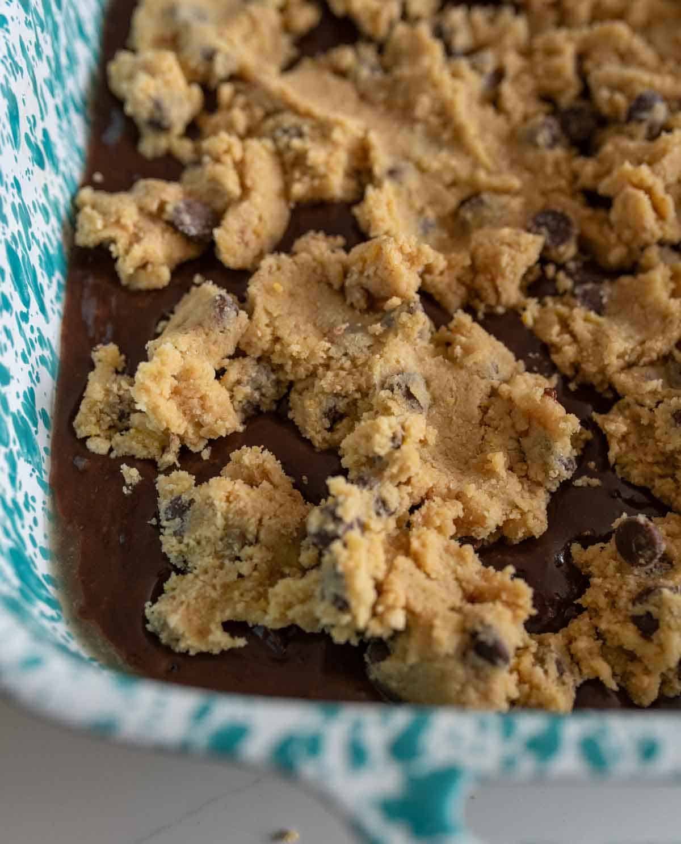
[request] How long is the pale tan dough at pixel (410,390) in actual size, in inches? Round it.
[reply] 3
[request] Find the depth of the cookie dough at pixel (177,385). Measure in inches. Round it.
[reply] 11
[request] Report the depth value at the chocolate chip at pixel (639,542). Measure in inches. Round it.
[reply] 10
